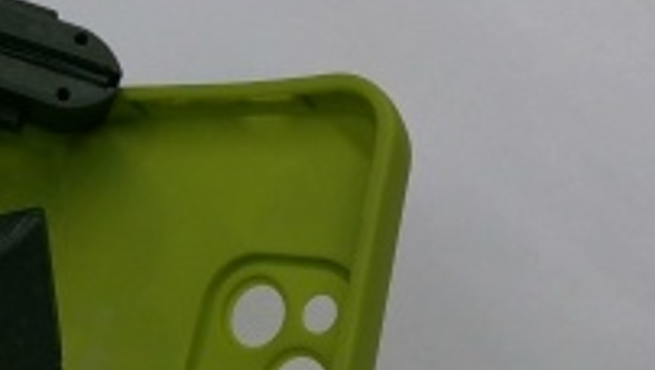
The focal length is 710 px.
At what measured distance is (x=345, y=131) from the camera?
14.4 centimetres

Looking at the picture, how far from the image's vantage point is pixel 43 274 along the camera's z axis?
87mm

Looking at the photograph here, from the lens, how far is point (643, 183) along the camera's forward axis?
12.70 inches

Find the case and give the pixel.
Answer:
(196, 274)

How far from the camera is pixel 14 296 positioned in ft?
0.263

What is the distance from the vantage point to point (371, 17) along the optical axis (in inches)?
16.38

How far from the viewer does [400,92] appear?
37.0 cm

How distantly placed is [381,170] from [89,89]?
0.073 m

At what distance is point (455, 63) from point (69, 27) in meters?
0.260

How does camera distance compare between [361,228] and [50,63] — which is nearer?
[361,228]

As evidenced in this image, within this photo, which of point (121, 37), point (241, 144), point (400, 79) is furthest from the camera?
point (121, 37)

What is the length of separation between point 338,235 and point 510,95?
0.836 ft

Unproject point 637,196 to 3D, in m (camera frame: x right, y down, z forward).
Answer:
(0.139, 0.005, 0.318)

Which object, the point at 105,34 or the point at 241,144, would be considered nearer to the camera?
the point at 241,144

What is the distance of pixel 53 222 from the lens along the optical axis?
0.569 feet

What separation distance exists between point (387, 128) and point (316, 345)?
0.043 m

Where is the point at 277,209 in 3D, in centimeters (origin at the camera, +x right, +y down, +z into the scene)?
(-1.0, 0.5, 14.5)

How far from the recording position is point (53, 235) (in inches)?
6.77
